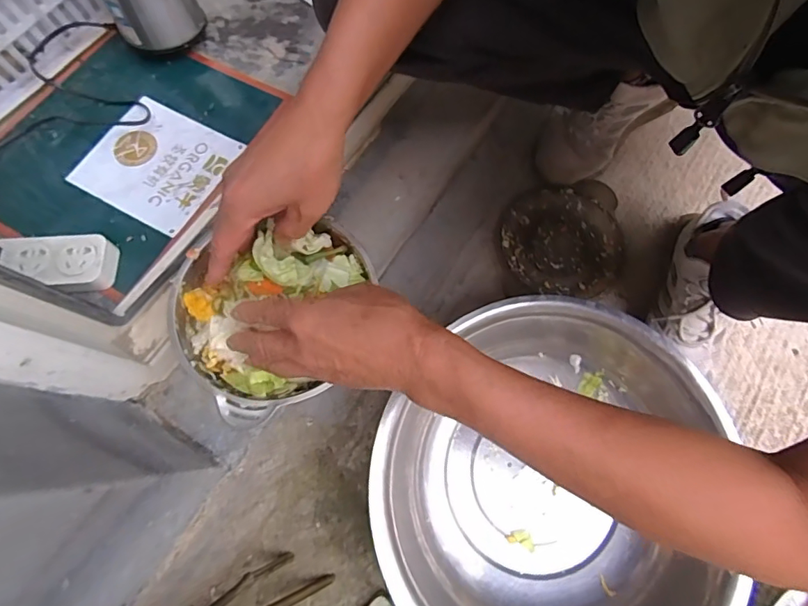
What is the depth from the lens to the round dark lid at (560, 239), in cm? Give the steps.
Edges: (495, 242), (624, 242)
Actual size parallel to the image plane ≈ 17.1 cm
Apparent size = 624 - 495 = 129 px
Focal length ≈ 480 px
Depth = focal length * actual size / apparent size = 480 * 17.1 / 129 = 63.6 cm
